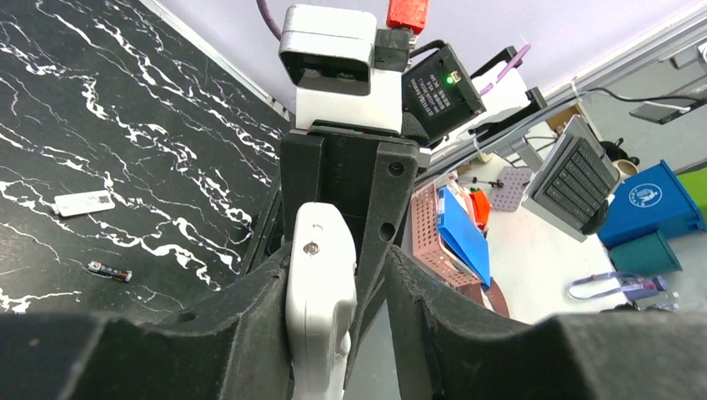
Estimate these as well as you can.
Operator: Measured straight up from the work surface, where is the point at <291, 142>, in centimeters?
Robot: It's 33.2 cm up.
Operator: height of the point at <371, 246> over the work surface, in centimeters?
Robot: Its height is 33.6 cm.
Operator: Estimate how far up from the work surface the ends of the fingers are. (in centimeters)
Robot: The drop is 34.8 cm.
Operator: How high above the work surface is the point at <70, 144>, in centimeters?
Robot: It's 0.0 cm up.
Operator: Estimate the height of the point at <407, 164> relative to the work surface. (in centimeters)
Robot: Its height is 37.0 cm.
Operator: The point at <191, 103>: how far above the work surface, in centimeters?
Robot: It's 0.0 cm up.
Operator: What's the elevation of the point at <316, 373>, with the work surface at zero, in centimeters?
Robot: It's 34.6 cm up.
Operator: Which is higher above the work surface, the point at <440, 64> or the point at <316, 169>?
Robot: The point at <440, 64> is higher.
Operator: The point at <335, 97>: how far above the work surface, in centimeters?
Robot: Its height is 35.5 cm.
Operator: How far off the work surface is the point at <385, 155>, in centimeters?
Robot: It's 36.4 cm up.
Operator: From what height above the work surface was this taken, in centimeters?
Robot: It's 44.3 cm up.
